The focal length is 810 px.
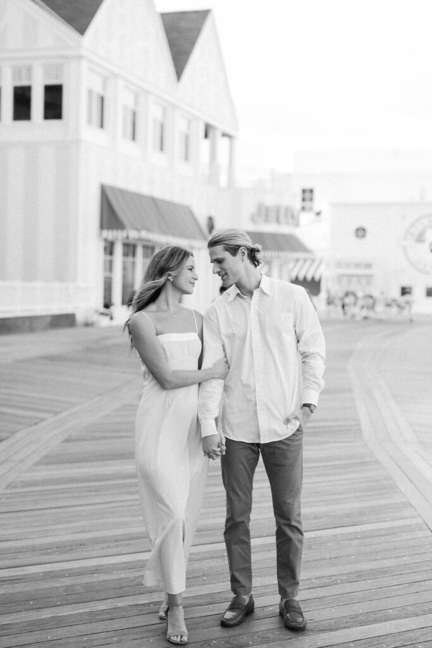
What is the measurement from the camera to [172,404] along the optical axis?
11.4ft

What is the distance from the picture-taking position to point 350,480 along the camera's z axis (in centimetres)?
612

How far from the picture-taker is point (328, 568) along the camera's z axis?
4.22 meters

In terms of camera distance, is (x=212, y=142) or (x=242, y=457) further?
(x=212, y=142)

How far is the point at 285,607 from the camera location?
350 cm

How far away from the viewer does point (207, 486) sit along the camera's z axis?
19.3 feet

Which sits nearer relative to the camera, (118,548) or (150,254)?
(118,548)

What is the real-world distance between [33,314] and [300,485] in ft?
53.1

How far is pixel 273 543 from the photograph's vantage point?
4.62 m

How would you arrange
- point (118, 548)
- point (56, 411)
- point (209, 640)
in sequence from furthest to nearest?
point (56, 411)
point (118, 548)
point (209, 640)

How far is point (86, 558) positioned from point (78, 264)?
711 inches

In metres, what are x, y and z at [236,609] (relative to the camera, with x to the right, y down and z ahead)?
(0.09, 1.23, 3.49)

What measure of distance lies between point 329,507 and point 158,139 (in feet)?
74.3

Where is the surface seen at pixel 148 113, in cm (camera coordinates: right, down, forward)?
(-212, -665, 2564)

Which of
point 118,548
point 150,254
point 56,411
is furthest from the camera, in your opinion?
point 150,254

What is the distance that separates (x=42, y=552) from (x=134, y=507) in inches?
39.4

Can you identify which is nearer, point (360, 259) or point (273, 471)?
point (273, 471)

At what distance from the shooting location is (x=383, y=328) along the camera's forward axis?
1096 inches

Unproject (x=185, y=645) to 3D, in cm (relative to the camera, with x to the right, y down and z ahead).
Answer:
(-12, 131, 330)

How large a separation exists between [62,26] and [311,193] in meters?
29.5

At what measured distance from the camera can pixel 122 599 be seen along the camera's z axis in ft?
12.3

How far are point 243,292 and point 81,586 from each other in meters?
1.64

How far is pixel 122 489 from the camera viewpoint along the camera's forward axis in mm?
5730
